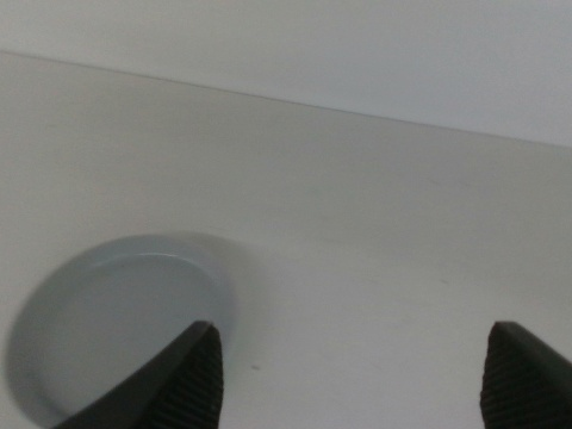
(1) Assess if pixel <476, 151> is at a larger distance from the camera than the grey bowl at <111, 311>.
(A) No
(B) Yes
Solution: (B)
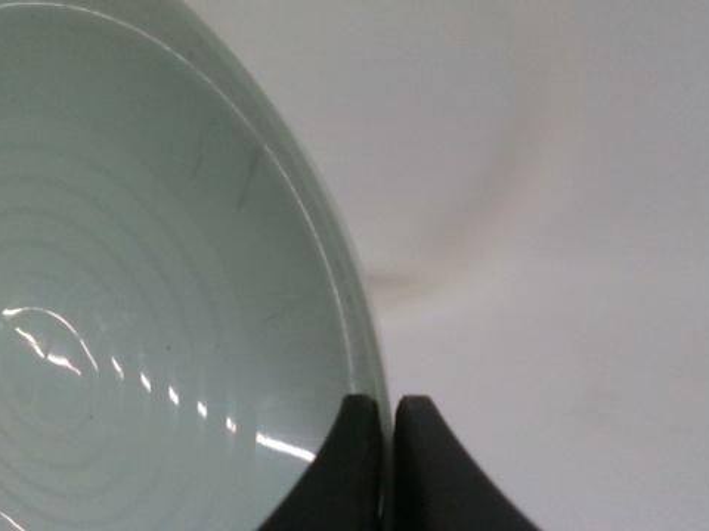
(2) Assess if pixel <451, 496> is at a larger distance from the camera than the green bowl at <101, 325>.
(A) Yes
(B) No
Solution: (B)
